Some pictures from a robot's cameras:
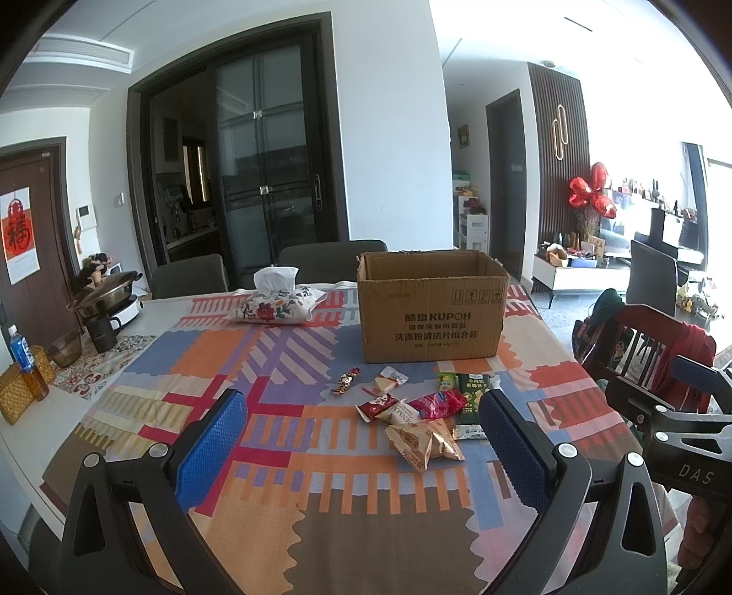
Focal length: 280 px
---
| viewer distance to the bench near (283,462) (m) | 0.29 |
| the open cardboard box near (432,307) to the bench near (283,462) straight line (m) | 0.29 |
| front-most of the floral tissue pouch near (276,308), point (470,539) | point (470,539) |
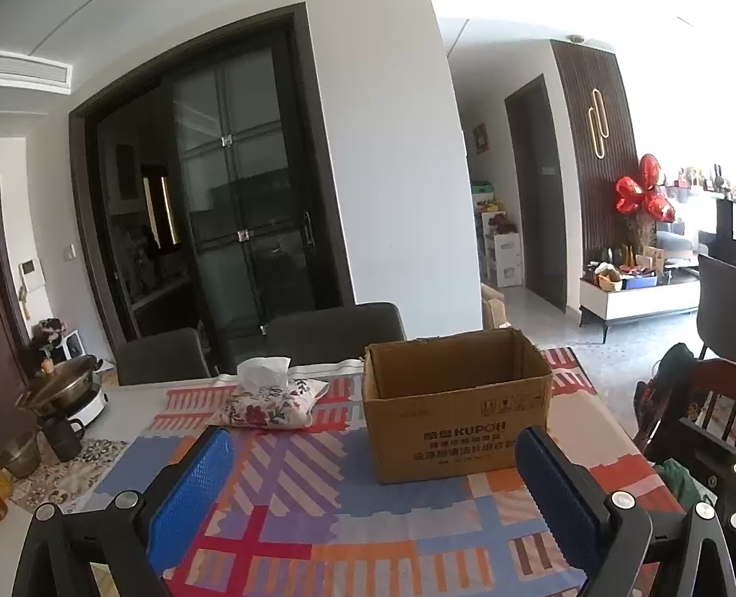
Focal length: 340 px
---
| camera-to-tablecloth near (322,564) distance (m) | 0.30 |
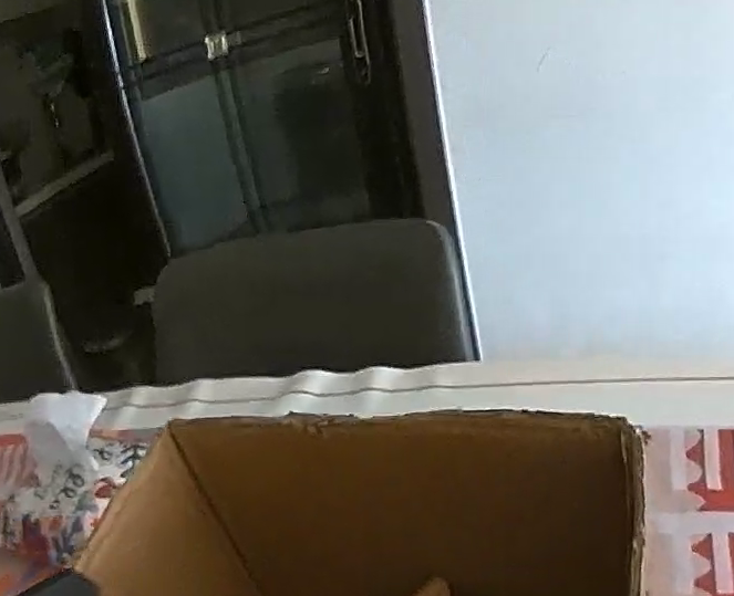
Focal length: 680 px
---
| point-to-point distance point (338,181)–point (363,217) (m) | 0.10 |
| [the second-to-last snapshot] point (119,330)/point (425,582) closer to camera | point (425,582) |
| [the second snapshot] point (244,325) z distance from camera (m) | 1.74 |
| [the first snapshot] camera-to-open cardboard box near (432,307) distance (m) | 0.40 |
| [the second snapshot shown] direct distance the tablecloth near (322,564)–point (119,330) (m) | 2.05 |
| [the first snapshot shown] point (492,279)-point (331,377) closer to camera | point (492,279) |
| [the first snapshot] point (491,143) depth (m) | 2.78 |
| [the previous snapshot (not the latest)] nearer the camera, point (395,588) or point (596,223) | point (395,588) |
